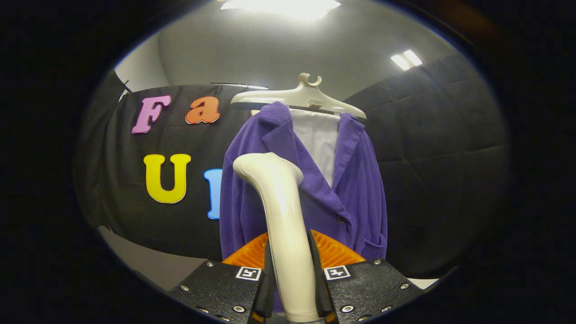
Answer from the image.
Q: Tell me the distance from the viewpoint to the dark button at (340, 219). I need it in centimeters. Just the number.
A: 25.7
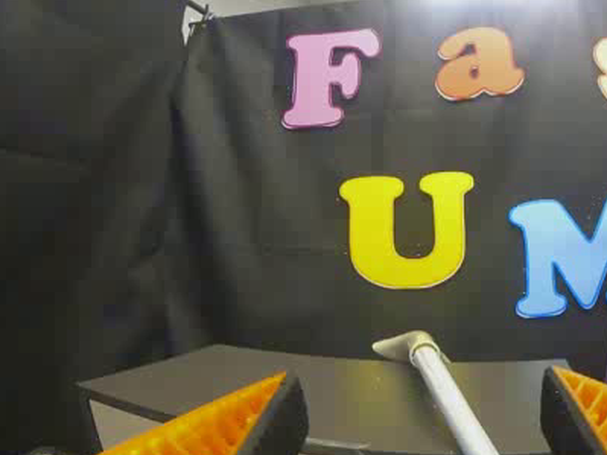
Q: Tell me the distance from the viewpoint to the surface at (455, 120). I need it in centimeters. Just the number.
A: 112.9
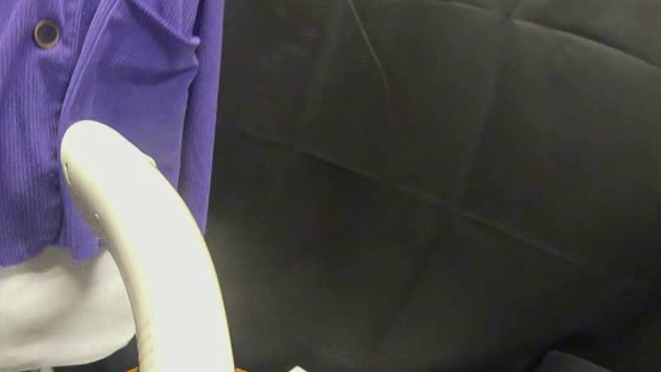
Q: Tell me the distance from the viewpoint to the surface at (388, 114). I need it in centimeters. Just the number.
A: 68.2
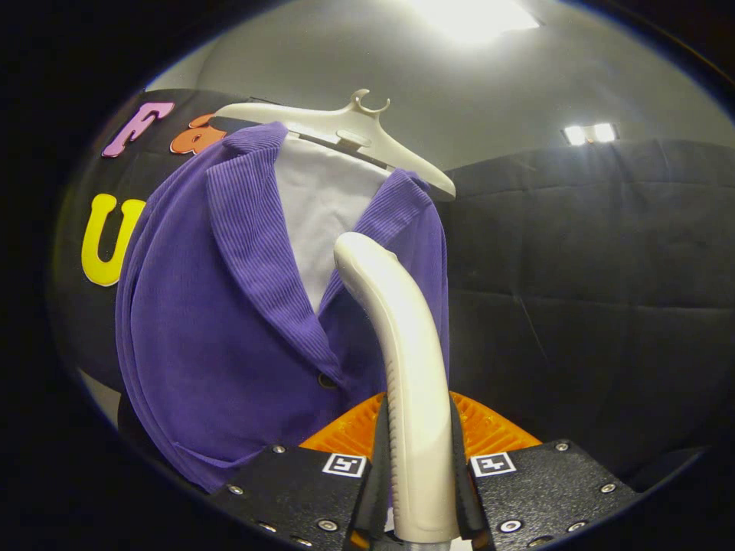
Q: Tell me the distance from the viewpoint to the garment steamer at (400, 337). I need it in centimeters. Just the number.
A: 11.8
